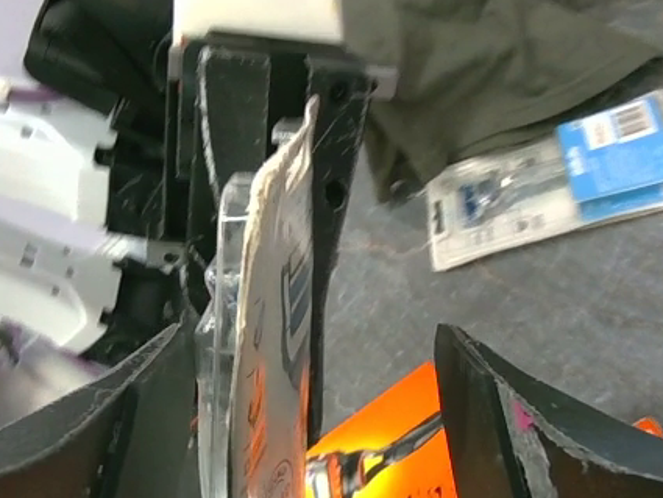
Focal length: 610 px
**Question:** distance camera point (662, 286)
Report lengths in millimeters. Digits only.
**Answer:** 396

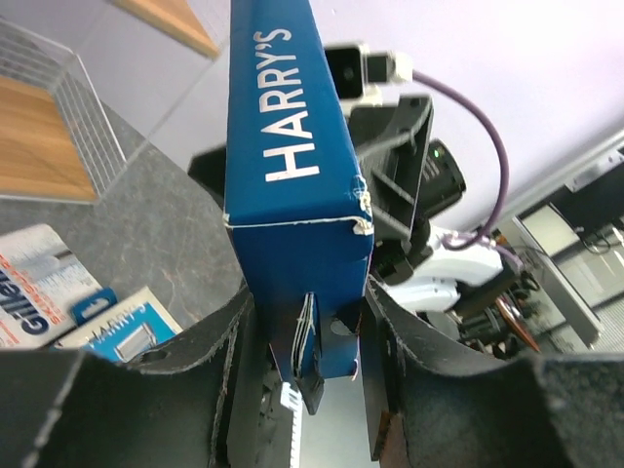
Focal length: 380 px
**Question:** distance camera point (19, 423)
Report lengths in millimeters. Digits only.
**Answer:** 31

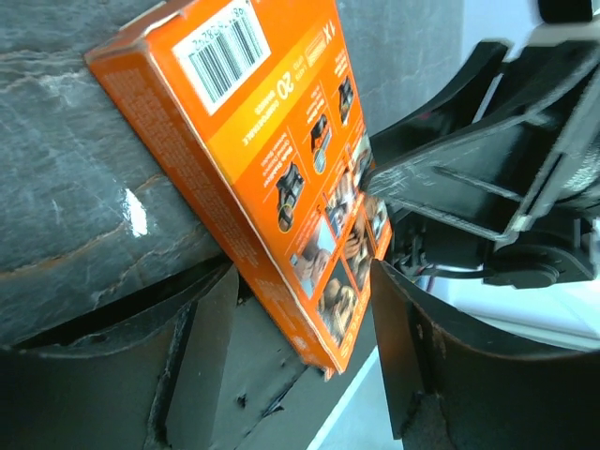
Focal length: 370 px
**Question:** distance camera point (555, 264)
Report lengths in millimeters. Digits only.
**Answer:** 291

